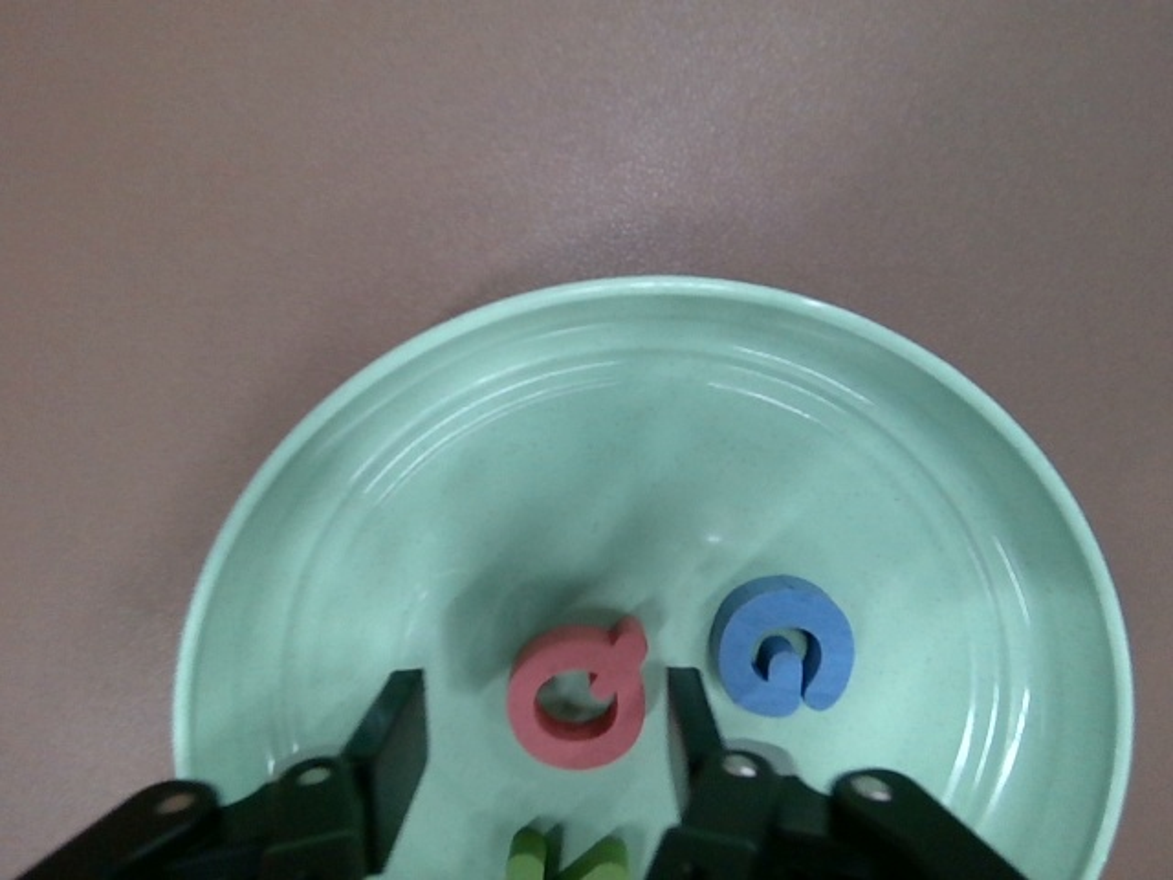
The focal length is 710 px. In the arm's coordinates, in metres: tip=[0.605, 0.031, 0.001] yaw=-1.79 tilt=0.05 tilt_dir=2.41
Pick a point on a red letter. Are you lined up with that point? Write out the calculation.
Red letter: at (576, 692)
Going straight down, the gripper lands at: (543, 701)
Error right in the picture: about 0.007 m
Error up in the picture: about -0.001 m
Picture right, in the arm's axes = (cos(yaw), sin(yaw)) = (cos(-1.79), sin(-1.79)) = (-0.217, -0.976)
Picture up, in the arm's axes = (-sin(yaw), cos(yaw)) = (0.976, -0.217)
Move = error right * picture right + error up * picture up = 0.007 * (-0.217, -0.976) + (-0.001) * (0.976, -0.217) = (-0.002, -0.007) m
New position = tip + move = (0.605, 0.031) + (-0.002, -0.007) = (0.603, 0.024) m
Length of the move = sqrt((-0.002)^2 + (-0.007)^2) = 0.007 m
Lined up (within 0.02 m)? 0.007 < 0.02, so yes
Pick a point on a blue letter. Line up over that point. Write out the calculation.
Blue letter: at (781, 646)
Going straight down, the gripper lands at: (543, 701)
Error right in the picture: about 0.055 m
Error up in the picture: about 0.012 m
Picture right, in the arm's axes = (cos(yaw), sin(yaw)) = (cos(-1.79), sin(-1.79)) = (-0.217, -0.976)
Picture up, in the arm's axes = (-sin(yaw), cos(yaw)) = (0.976, -0.217)
Move = error right * picture right + error up * picture up = 0.055 * (-0.217, -0.976) + 0.012 * (0.976, -0.217) = (0.000, -0.056) m
New position = tip + move = (0.605, 0.031) + (0.000, -0.056) = (0.605, -0.025) m
Length of the move = sqrt(0.000^2 + (-0.056)^2) = 0.056 m
Lined up already (within 0.02 m)? 0.056 >= 0.02, so no
